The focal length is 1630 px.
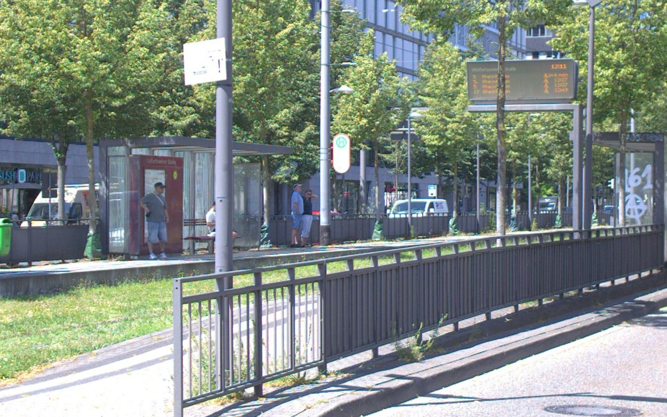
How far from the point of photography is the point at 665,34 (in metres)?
31.1

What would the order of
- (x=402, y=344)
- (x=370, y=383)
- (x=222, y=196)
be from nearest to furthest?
(x=370, y=383) → (x=402, y=344) → (x=222, y=196)

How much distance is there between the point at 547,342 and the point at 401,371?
4.56 meters

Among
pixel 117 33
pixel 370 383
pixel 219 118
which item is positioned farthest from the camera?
pixel 219 118

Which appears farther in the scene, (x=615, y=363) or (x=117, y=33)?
(x=117, y=33)

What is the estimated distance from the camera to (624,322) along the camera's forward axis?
22.2 meters

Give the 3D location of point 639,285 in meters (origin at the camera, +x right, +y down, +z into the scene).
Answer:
(4.93, 1.23, 26.27)

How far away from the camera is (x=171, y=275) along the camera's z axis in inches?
1225

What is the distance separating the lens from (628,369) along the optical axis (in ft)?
55.9

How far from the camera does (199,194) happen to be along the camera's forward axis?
37.6 meters

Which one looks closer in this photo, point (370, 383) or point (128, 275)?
point (370, 383)

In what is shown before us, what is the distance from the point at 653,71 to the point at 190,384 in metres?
19.2

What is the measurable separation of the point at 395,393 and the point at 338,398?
23.7 inches

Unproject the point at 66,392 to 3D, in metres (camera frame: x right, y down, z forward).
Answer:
(-2.29, 1.56, 13.91)

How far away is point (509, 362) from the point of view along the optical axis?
1591 centimetres

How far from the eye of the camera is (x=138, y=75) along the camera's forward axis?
34.8 meters

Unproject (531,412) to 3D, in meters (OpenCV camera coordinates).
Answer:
(1.59, 1.62, 12.99)

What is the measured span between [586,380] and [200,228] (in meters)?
23.5

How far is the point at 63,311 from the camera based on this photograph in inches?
970

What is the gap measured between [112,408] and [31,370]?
2.46 m

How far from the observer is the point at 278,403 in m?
12.3

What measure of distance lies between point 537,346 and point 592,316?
4.56 metres
